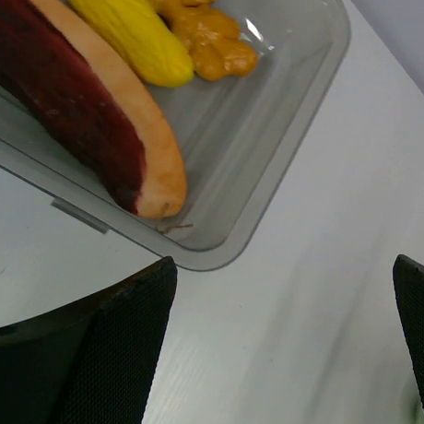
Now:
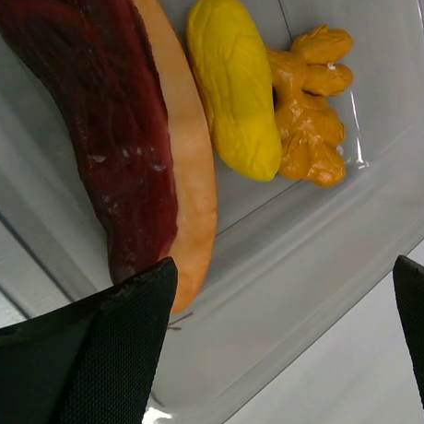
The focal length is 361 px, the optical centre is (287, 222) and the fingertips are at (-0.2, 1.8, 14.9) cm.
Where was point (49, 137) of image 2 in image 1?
[8, 112]
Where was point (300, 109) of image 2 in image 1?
[189, 20]
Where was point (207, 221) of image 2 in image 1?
[162, 128]
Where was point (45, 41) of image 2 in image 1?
out of view
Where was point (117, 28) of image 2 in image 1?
[13, 11]
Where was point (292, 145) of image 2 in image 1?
[198, 48]
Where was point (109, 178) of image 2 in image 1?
[70, 123]
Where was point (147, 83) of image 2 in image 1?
[57, 42]
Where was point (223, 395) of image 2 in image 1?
[236, 232]
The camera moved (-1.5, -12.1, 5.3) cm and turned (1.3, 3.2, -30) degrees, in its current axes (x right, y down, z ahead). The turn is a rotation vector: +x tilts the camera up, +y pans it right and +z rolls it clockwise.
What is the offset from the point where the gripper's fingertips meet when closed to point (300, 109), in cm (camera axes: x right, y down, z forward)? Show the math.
In image 1: (189, 20)
Lens distortion: small
With the camera's turn undone = (189, 20) rotated by (-1.3, -3.2, 30) degrees = (282, 2)
Parallax in y = 2 - 109 = -107 px
Pixels from centre = 2 - 222 = -220 px
Depth = (focal length * move down - pixels from centre * move ahead) / parallax = (361 * (-12.1) - (-220) * 5.3) / (-107) = (-4368.1 - (-1166)) / (-107) = -3202.1 / (-107) = 29.9 cm
Right of the camera = (x - centre x) * depth / focal length = (300 - 287) * 29.9 / 361 = 1.1 cm
Down from the camera = (y - centre y) * depth / focal length = (109 - 222) * 29.9 / 361 = -9.4 cm
From the fingertips = (right, down, depth) - fingertips = (1.1, -9.4, 29.9) - (-0.2, 1.8, 14.9) = (1.3, -11.2, 15.0) cm
Between the fingers? no
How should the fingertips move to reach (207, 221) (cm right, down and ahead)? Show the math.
In image 1: (162, 128)
Lens distortion: small
With the camera's turn undone = (162, 128) rotated by (-1.3, -3.2, 30) degrees = (204, 79)
Parallax in y = 79 - 221 = -142 px
Pixels from centre = 79 - 222 = -143 px
Depth = (focal length * move down - pixels from centre * move ahead) / parallax = (361 * (-12.1) - (-143) * 5.3) / (-142) = (-4368.1 - (-757.9)) / (-142) = -3610.2 / (-142) = 25.4 cm
Right of the camera = (x - centre x) * depth / focal length = (207 - 287) * 25.4 / 361 = -5.6 cm
Down from the camera = (y - centre y) * depth / focal length = (221 - 222) * 25.4 / 361 = -0.1 cm
From the fingertips = (right, down, depth) - fingertips = (-5.6, -0.1, 25.4) - (-0.2, 1.8, 14.9) = (-5.4, -1.9, 10.5) cm
Between the fingers? no
